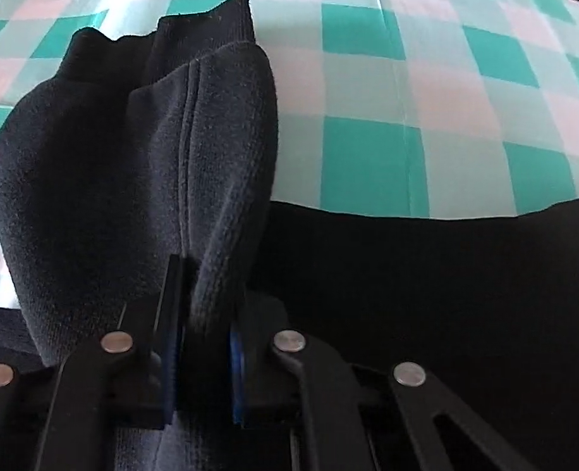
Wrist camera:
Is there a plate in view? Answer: No, no plate.
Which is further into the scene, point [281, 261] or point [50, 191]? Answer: point [281, 261]
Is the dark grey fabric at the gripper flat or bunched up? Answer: Bunched up
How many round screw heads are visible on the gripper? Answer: There are four, one of them partly cut off.
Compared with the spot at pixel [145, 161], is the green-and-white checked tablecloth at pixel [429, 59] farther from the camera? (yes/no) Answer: yes
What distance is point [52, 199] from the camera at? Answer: 0.132 meters
